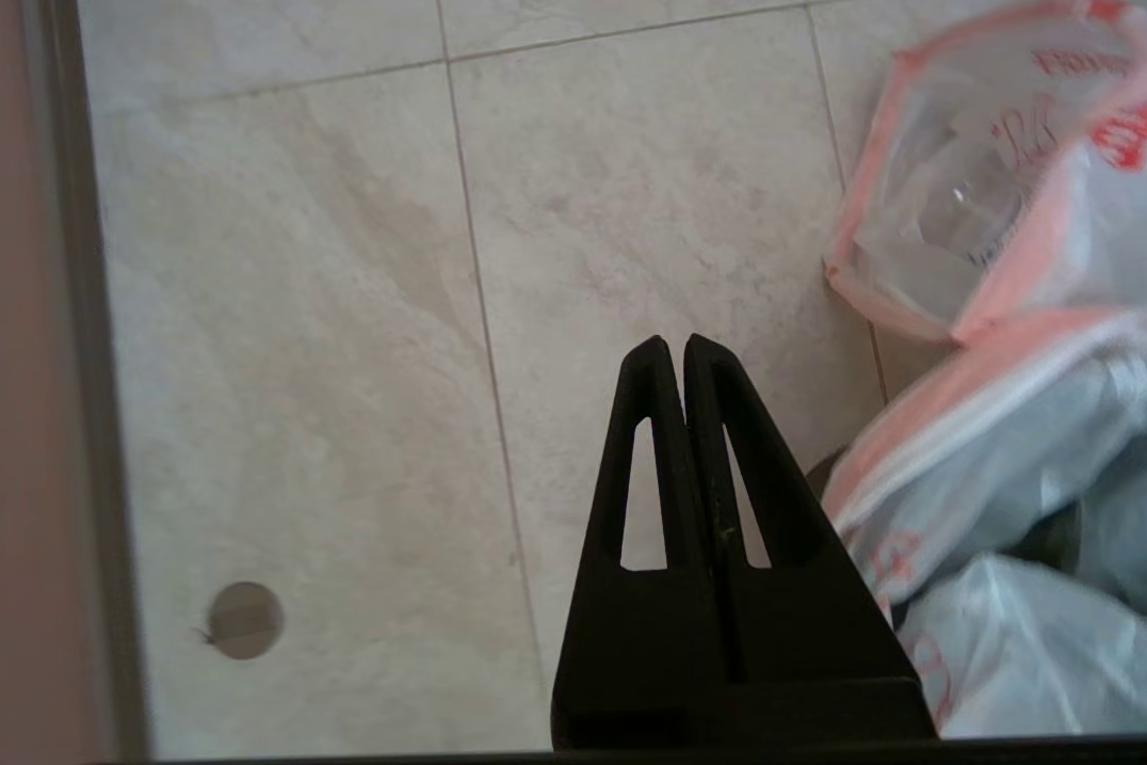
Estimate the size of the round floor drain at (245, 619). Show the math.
Real size ~ 6.2 cm
Endpoints: (227, 656), (262, 586)
Size in pixels = sqrt((262 - 227)**2 + (656 - 586)**2) = 78 px
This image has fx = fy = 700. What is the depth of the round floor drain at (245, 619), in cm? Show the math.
Distance from the camera = focal length * real size / size in pixels = 700 * 6.2 / 78 = 55.6 cm
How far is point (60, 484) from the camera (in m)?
0.522
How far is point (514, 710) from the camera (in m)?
0.539
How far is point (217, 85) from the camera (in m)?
0.601
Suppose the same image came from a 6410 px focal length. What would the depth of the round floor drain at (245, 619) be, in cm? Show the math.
Distance from the camera = focal length * real size / size in pixels = 6410 * 6.2 / 78 = 509.5 cm
